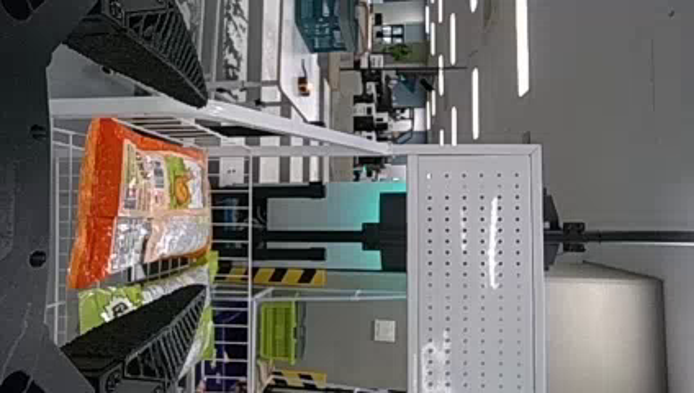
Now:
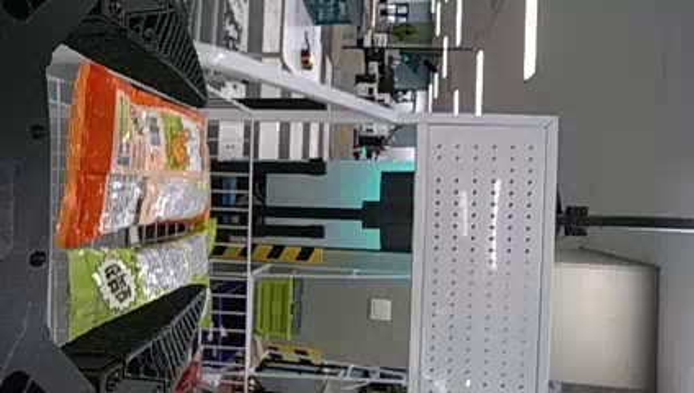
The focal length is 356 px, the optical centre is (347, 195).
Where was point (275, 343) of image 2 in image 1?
[279, 368]
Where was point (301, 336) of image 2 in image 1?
[306, 360]
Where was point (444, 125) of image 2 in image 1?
[433, 156]
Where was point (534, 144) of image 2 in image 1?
[519, 172]
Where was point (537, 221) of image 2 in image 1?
[526, 246]
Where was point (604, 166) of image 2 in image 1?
[601, 179]
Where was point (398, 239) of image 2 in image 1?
[398, 260]
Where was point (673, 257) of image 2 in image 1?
[675, 270]
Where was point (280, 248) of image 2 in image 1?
[282, 270]
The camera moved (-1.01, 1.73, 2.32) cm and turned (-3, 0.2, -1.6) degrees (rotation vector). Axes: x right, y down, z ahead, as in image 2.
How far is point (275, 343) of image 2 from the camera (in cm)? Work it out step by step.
Match in image 1: (279, 368)
Lens distortion: small
With the camera's turn undone = (279, 368) rotated by (3, -0.2, 1.6) degrees = (275, 344)
Parallax in y = 344 - 343 = 1 px, too small to triangulate
Depth by eye ≈ 228.7 cm
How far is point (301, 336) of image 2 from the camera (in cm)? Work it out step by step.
Match in image 1: (306, 360)
Lens distortion: small
With the camera's turn undone = (306, 360) rotated by (3, -0.2, 1.6) degrees = (301, 337)
Parallax in y = 337 - 336 = 1 px, too small to triangulate
Depth by eye ≈ 226.1 cm
